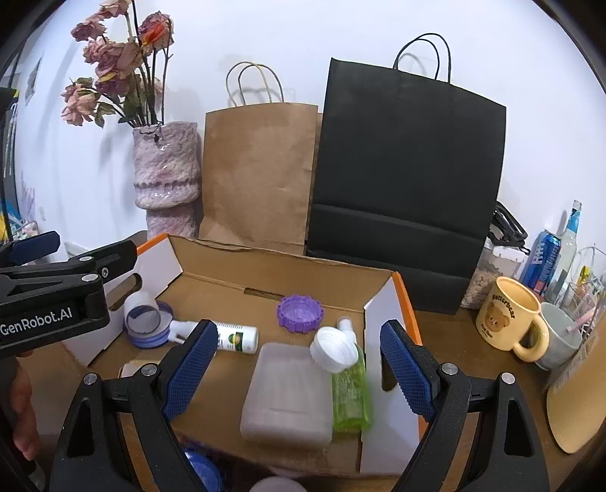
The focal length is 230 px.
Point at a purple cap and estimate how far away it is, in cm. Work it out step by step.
Pixel: (299, 313)
Opposite edges: (276, 312), (323, 316)
Size in the image = √((323 - 276)² + (316 - 312)²) = 47 px
True size ≈ 5.2 cm
Depth = focal length · true size / size in the image = 230 · 5.2 / 47 = 25.4 cm
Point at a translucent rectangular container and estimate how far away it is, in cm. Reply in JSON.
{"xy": [288, 393], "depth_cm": 14.7}
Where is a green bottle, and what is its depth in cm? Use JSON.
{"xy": [350, 397], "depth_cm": 15.4}
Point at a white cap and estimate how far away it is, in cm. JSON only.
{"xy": [333, 348], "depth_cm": 17.4}
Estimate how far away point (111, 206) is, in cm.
50.8
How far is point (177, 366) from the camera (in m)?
0.07
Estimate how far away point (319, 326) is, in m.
0.27
